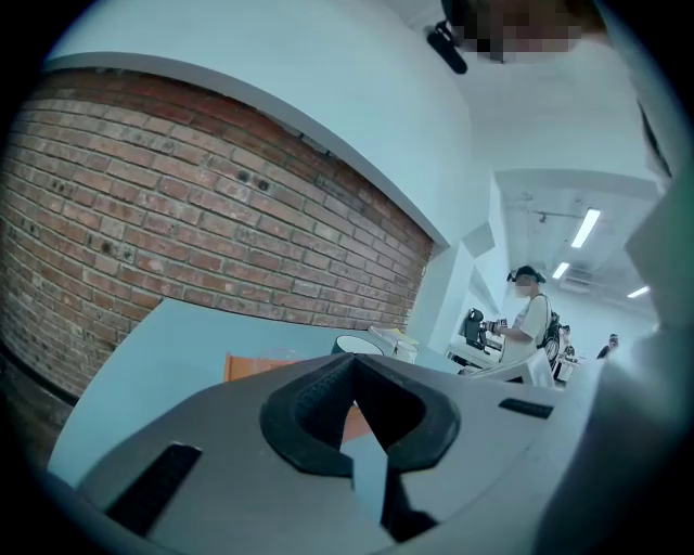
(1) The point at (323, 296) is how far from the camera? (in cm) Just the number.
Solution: 67
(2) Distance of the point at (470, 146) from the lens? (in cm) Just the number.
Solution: 100
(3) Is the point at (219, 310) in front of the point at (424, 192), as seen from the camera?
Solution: yes
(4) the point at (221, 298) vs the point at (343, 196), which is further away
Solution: point at (343, 196)
